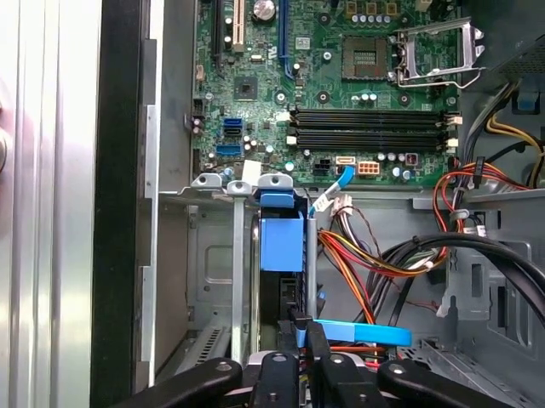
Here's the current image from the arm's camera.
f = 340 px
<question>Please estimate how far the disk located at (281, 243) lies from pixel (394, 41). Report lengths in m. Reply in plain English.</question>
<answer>From the disk located at (281, 243) to pixel (394, 41) it is 0.253 m.</answer>
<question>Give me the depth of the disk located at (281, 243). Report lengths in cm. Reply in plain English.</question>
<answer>In this image, the depth of the disk located at (281, 243) is roughly 16.8 cm.</answer>
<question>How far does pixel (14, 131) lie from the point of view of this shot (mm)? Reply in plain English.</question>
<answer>Measured from the camera, pixel (14, 131) is 329 mm away.</answer>
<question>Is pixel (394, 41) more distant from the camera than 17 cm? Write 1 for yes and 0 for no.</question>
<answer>1</answer>
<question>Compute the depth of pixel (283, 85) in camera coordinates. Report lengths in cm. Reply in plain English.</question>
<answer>From the lens, pixel (283, 85) is about 31.4 cm away.</answer>
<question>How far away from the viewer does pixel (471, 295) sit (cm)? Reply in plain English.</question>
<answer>The camera sees pixel (471, 295) at a depth of 26.5 cm.</answer>
